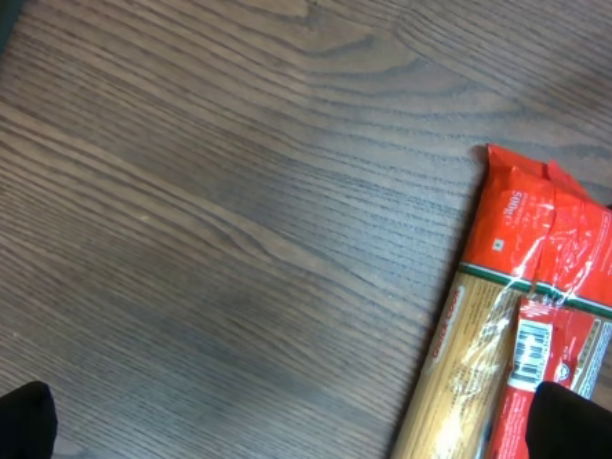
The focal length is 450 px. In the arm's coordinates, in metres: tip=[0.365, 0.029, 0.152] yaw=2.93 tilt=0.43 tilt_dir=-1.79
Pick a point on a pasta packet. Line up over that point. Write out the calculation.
Pasta packet: pixel (550, 243)
Going straight down, the gripper lands at: (283, 303)
Gap right in the picture ~ 0.130 m
Gap up in the picture ~ 0.035 m
Picture right, in the arm's axes = (cos(yaw), sin(yaw)) = (cos(2.93), sin(2.93)) = (-0.978, 0.210)
Picture up, in the arm's axes = (-sin(yaw), cos(yaw)) = (-0.210, -0.978)
Move = gap right * picture right + gap up * picture up = 0.130 * (-0.978, 0.210) + 0.035 * (-0.210, -0.978) = (-0.134, -0.007) m
Target = tip + move = (0.365, 0.029) + (-0.134, -0.007) = (0.231, 0.022) m
Distance to move = sqrt((-0.134)**2 + (-0.007)**2) = 0.134 m
Lined up before the move (within 0.02 m)? 0.134 >= 0.02, so no
